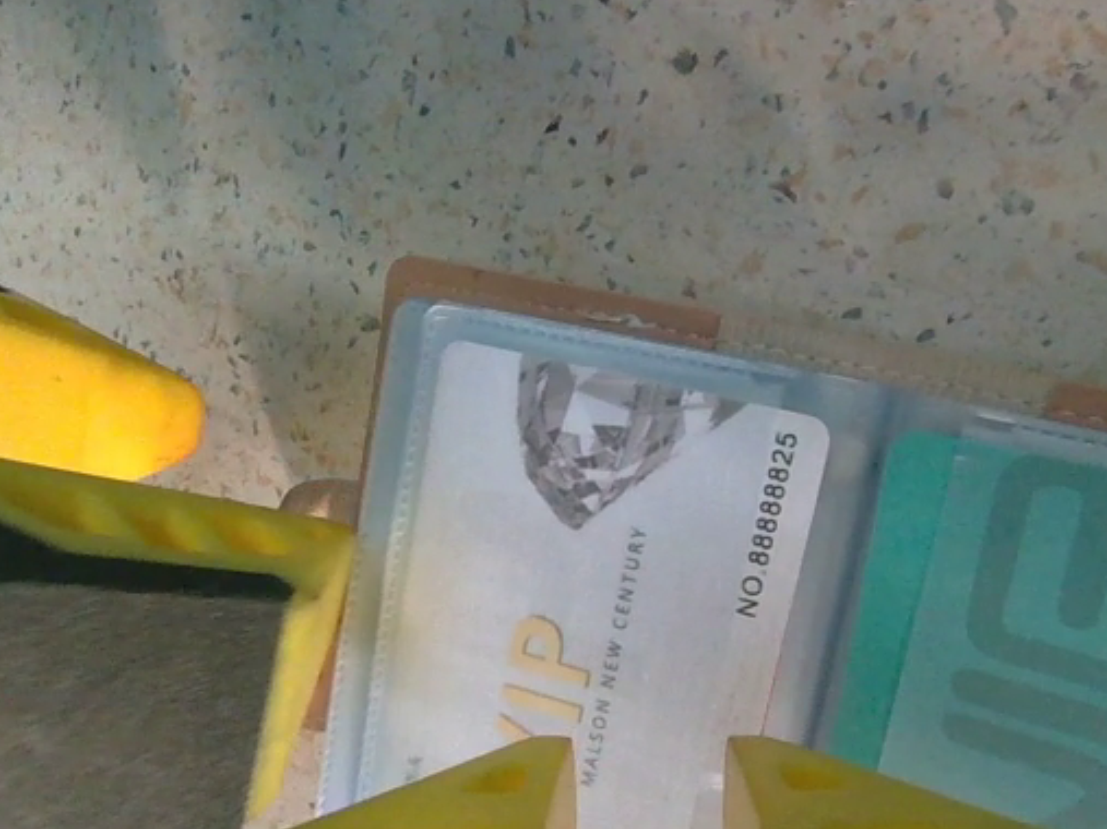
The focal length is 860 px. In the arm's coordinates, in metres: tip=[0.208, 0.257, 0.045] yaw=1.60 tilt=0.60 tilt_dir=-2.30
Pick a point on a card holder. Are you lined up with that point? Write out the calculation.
Card holder: at (852, 400)
Where the gripper would land if lowered vertically: (714, 723)
Gap right in the image ≈ 0.016 m
Gap up in the image ≈ 0.041 m
Image right, in the arm's axes = (cos(yaw), sin(yaw)) = (cos(1.60), sin(1.60)) = (-0.029, 1.000)
Image up, in the arm's axes = (-sin(yaw), cos(yaw)) = (-1.000, -0.029)
Move = gap right × image right + gap up × image up = 0.016 × (-0.029, 1.000) + 0.041 × (-1.000, -0.029) = (-0.041, 0.015) m
Target = tip + move = (0.208, 0.257) + (-0.041, 0.015) = (0.167, 0.272) m
Length of the move = √((-0.041)² + 0.015²) = 0.044 m
Lined up (within 0.02 m)? 0.044 ≥ 0.02, so no
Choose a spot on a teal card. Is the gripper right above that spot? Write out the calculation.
Teal card: at (1070, 651)
Where the gripper would land if lowered vertically: (714, 723)
Gap right in the image ≈ 0.041 m
Gap up in the image ≈ 0.012 m
Image right, in the arm's axes = (cos(yaw), sin(yaw)) = (cos(1.60), sin(1.60)) = (-0.029, 1.000)
Image up, in the arm's axes = (-sin(yaw), cos(yaw)) = (-1.000, -0.029)
Move = gap right × image right + gap up × image up = 0.041 × (-0.029, 1.000) + 0.012 × (-1.000, -0.029) = (-0.013, 0.041) m
Target = tip + move = (0.208, 0.257) + (-0.013, 0.041) = (0.195, 0.298) m
Length of the move = √((-0.013)² + 0.041²) = 0.043 m
Lined up (within 0.02 m)? 0.043 ≥ 0.02, so no
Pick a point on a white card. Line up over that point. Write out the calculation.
White card: at (590, 585)
Where the gripper would land if lowered vertically: (714, 723)
Gap right in the image ≈ -0.017 m
Gap up in the image ≈ 0.016 m
Image right, in the arm's axes = (cos(yaw), sin(yaw)) = (cos(1.60), sin(1.60)) = (-0.029, 1.000)
Image up, in the arm's axes = (-sin(yaw), cos(yaw)) = (-1.000, -0.029)
Move = gap right × image right + gap up × image up = -0.017 × (-0.029, 1.000) + 0.016 × (-1.000, -0.029) = (-0.016, -0.017) m
Target = tip + move = (0.208, 0.257) + (-0.016, -0.017) = (0.192, 0.240) m
Length of the move = √((-0.016)² + (-0.017)²) = 0.023 m
Lined up already (within 0.02 m)? 0.023 ≥ 0.02, so no
